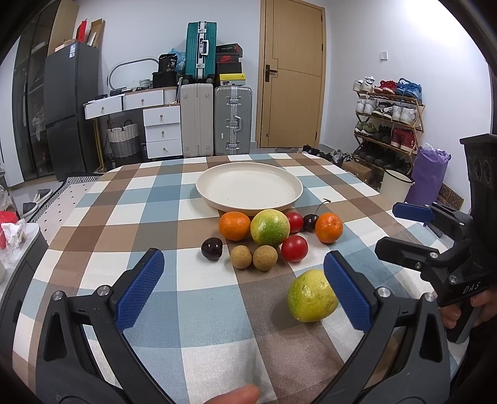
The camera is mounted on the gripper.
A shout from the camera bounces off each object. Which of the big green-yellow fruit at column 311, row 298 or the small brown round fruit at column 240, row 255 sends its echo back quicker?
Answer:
The big green-yellow fruit
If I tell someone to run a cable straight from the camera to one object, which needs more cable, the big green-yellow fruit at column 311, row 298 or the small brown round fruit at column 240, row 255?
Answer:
The small brown round fruit
